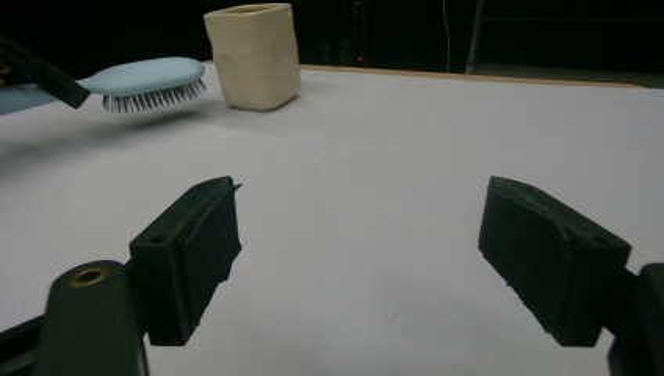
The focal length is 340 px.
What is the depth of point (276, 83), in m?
0.39
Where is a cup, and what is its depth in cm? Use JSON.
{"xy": [249, 30], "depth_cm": 35.2}
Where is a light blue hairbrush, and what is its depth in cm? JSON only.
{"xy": [157, 82], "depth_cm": 36.5}
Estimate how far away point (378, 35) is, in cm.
185.8
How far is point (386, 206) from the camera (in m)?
0.24
